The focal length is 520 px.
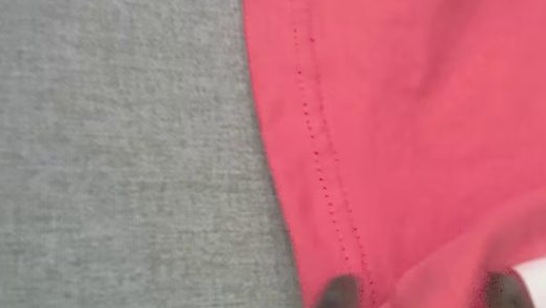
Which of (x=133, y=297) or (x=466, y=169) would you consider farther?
(x=466, y=169)

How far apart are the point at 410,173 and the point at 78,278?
0.080 meters

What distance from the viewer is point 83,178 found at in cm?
12.0

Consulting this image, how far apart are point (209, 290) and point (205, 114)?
0.138 feet

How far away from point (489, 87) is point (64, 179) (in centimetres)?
11.8

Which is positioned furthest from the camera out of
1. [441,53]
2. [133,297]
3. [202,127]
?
[441,53]

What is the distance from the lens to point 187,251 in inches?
4.61

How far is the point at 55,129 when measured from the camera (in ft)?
0.406

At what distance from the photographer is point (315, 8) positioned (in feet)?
0.501

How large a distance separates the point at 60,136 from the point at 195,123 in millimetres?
27

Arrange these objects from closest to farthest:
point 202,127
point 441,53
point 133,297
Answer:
1. point 133,297
2. point 202,127
3. point 441,53

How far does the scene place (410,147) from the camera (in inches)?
5.55

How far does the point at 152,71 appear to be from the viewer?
13.5 cm

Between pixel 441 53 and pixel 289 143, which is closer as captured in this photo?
pixel 289 143

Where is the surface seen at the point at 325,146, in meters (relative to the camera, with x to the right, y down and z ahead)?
(0.013, -0.002, 0.133)

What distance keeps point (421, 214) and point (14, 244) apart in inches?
3.46

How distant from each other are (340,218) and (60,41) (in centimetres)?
7.2

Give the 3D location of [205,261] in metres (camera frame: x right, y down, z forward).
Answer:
(-0.014, 0.023, 0.117)

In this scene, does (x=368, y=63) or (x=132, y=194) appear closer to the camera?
(x=132, y=194)

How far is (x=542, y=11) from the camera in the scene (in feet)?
0.590

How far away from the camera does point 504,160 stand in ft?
0.475

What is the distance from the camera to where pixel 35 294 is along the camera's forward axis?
0.108 meters

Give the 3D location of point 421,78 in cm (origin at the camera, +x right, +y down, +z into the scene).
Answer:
(4.2, -2.2, 15.0)
